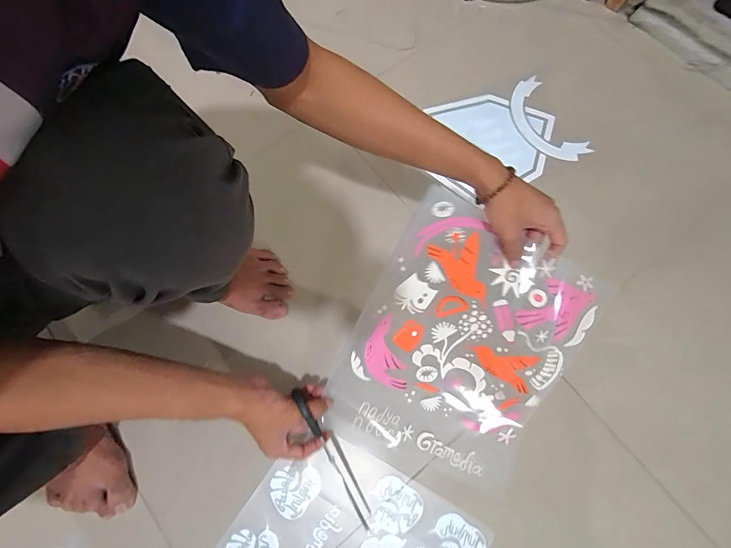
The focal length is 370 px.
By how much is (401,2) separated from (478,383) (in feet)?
2.753

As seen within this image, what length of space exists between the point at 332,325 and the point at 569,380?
378mm

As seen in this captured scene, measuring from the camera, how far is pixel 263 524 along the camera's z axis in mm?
530

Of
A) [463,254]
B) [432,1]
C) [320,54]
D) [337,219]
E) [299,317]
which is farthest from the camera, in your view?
[432,1]

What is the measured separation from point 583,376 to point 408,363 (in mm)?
282

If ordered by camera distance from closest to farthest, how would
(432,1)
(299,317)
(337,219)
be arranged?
(299,317) < (337,219) < (432,1)

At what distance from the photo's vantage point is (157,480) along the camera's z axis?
1.771ft

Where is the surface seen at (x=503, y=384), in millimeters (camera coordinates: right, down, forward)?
(202, 161, 545)

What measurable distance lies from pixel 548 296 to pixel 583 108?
0.625 m

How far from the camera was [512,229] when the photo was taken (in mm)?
440

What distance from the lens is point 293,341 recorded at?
0.600 meters

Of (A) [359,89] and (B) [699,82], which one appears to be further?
(B) [699,82]

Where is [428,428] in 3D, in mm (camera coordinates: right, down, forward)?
(94, 231, 556)

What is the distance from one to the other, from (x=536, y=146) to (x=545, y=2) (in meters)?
0.363

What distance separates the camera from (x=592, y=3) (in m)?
0.794

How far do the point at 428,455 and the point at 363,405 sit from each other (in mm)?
127

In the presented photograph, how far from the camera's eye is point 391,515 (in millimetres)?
536

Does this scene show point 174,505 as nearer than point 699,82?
Yes

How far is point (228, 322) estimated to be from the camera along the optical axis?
0.599m

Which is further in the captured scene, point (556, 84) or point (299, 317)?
point (556, 84)

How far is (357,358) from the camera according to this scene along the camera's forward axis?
533 millimetres

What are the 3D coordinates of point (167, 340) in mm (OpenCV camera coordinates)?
(-321, 107, 604)

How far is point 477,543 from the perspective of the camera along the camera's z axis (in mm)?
525
